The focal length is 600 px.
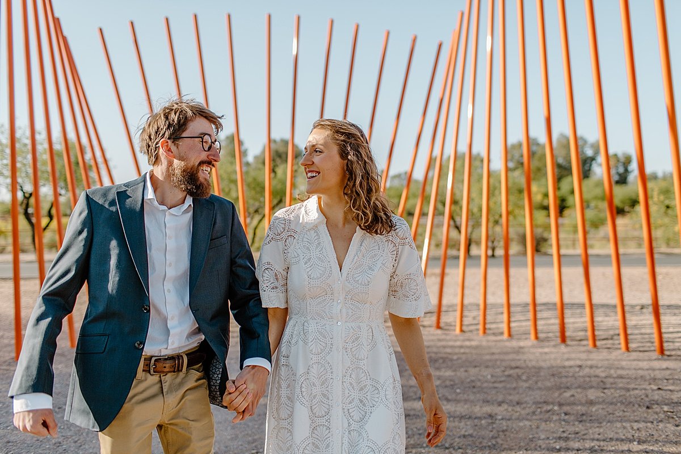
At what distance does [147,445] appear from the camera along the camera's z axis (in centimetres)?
194

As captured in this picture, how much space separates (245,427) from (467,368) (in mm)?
2077

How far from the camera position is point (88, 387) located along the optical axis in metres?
1.84

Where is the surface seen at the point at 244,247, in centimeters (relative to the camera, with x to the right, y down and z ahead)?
(-34, 7, 216)

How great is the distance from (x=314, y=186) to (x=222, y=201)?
1.08 ft

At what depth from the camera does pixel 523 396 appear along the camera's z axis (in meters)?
4.38

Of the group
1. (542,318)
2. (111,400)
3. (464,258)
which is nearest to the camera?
(111,400)

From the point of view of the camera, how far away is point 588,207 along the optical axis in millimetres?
35188

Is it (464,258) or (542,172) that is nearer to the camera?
(464,258)

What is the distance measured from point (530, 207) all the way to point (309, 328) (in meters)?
4.13

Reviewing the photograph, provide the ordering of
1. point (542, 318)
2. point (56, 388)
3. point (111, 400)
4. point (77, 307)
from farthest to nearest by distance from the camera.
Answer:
point (77, 307) → point (542, 318) → point (56, 388) → point (111, 400)

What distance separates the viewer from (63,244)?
1.92m

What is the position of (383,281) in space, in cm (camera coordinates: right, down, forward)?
(15, 19, 209)

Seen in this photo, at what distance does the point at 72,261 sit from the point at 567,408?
11.4ft

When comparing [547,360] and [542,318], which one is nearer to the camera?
[547,360]

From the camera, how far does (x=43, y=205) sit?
2223 centimetres

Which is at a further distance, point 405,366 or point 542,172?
point 542,172

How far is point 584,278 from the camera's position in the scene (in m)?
5.03

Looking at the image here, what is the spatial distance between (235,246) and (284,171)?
1416cm

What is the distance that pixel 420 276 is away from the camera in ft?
7.06

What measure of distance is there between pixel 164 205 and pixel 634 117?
4000 millimetres

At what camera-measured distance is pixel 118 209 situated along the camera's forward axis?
192 cm

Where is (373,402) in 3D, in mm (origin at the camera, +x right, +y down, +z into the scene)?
(108, 569, 1952)
